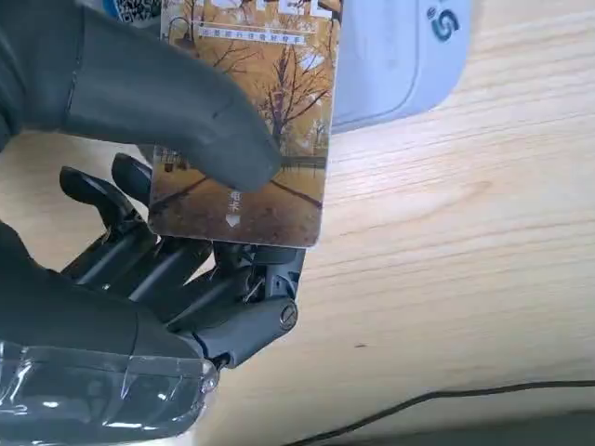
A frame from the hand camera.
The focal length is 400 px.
Tell me the distance from the viewpoint to the card at (301,139). Answer in cm. A rough figure will do. 12 centimeters
Can you tell how much farther the camera is from pixel (213,413) than from pixel (201,201)? Answer in cm. A rough figure will do. 20 centimeters
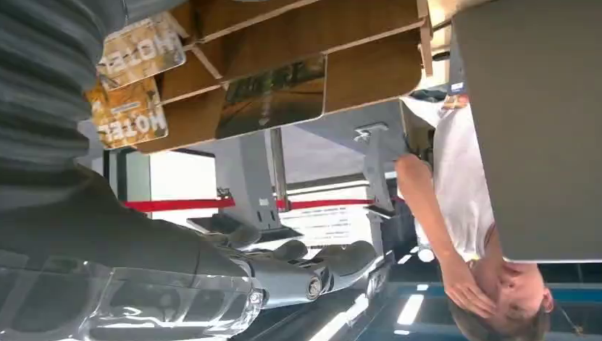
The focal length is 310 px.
Tell me the distance from the viewpoint to the cards at (132,80). Answer in cm. A rough figure will do. 16 centimeters
